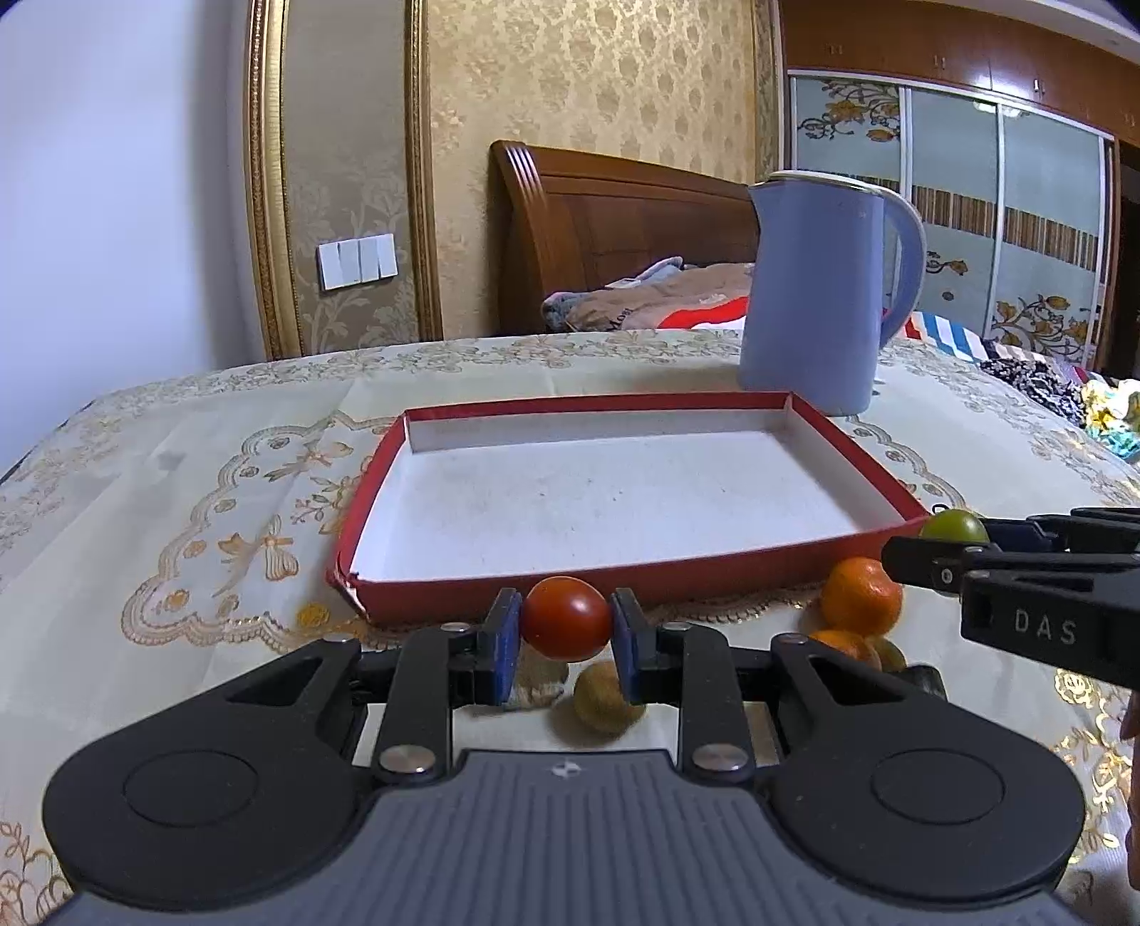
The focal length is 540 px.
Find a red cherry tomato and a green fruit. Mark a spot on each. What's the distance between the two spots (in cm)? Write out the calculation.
Red cherry tomato: pixel (563, 618), depth ≈ 13.4 cm
Green fruit: pixel (960, 526), depth ≈ 16.4 cm
Difference in the image plane ≈ 15.4 cm
Depth difference = 16.4 - 13.4 = 3.0 cm
Distance = sqrt(difference in the image plane^2 + depth difference^2) = sqrt(15.4^2 + 3.0^2) = 15.7 cm
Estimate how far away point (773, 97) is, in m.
2.330
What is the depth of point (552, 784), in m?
0.056
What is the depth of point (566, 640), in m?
0.133
